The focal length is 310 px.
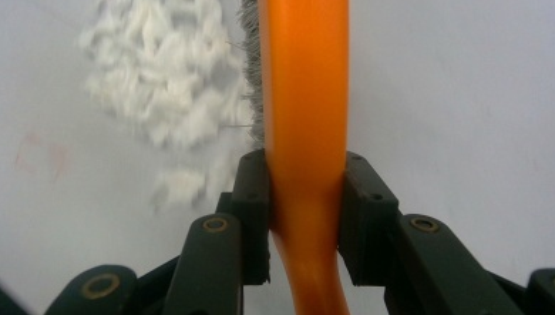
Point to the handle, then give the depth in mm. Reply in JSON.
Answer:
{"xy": [306, 130], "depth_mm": 84}

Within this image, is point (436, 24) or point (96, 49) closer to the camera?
point (436, 24)

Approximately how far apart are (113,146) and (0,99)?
4.71 inches

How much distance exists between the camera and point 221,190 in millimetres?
196

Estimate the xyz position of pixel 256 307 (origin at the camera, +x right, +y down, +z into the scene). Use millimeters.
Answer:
(-12, 90, 185)

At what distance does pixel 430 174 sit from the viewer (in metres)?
0.17

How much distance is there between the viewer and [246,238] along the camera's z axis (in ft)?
0.25

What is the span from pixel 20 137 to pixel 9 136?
12 mm

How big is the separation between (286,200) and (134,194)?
158mm

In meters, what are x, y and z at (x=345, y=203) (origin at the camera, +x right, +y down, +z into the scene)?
(0.019, 0.013, 0.088)

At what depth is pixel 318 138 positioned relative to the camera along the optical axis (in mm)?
85

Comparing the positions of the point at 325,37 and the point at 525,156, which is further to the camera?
the point at 525,156

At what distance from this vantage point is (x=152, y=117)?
210 millimetres

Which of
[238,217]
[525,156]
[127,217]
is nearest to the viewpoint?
[238,217]

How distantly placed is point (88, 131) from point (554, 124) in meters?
0.29

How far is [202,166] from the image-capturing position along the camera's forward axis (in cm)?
20.1

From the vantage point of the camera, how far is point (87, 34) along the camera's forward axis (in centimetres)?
23.2

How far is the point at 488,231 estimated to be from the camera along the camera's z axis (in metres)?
0.16
